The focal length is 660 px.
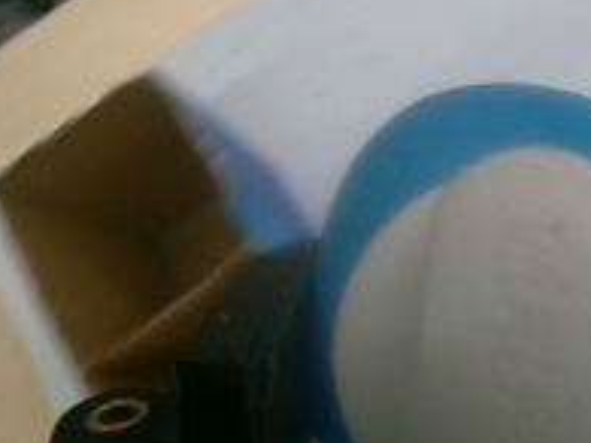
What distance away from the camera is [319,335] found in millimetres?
86

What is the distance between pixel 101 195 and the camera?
1.350ft

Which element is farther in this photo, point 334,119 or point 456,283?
point 334,119

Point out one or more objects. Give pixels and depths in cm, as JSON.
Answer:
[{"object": "box", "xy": [113, 253], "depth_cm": 42.0}, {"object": "bottle", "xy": [513, 359], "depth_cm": 6.5}]

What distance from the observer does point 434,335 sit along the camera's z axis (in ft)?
0.220

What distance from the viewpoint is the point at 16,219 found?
13.93 inches

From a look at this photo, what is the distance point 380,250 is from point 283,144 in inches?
16.03

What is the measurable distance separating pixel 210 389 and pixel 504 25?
42.8cm

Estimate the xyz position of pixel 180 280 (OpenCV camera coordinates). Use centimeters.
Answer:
(-7.6, 4.1, 47.4)

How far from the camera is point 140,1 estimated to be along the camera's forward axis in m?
0.540

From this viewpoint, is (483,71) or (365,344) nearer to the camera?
(365,344)

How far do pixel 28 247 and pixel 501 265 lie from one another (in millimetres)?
315

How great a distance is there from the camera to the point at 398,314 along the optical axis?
0.227ft

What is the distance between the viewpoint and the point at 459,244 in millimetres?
67

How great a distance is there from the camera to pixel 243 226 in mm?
297

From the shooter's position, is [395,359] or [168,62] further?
[168,62]

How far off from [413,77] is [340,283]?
39.5 cm

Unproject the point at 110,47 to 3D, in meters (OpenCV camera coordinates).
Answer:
(-0.134, -0.129, 0.540)
